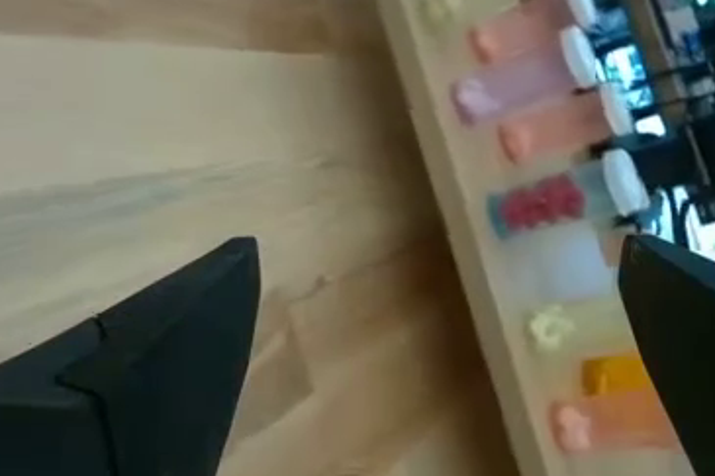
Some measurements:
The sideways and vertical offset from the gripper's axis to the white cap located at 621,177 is 87 mm to the right and 42 mm down.
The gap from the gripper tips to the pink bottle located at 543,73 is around 184 mm.
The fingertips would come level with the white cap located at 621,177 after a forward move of 145 mm.
